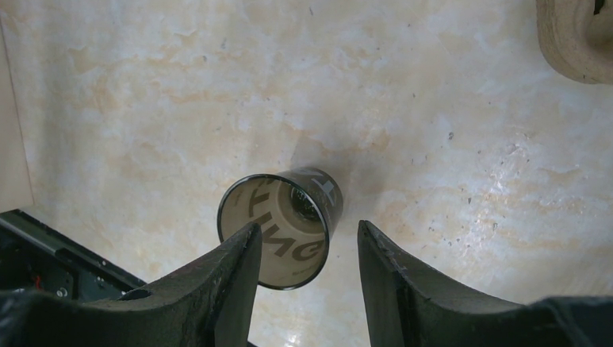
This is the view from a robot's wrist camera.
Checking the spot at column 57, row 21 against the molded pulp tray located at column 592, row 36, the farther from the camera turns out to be the spot at column 57, row 21.
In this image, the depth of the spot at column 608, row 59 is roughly 170 millimetres.
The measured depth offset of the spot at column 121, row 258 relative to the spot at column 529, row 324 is 413 millimetres.
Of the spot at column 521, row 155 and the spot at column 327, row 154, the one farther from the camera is the spot at column 327, row 154.
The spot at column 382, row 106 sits 290 millimetres from the camera.
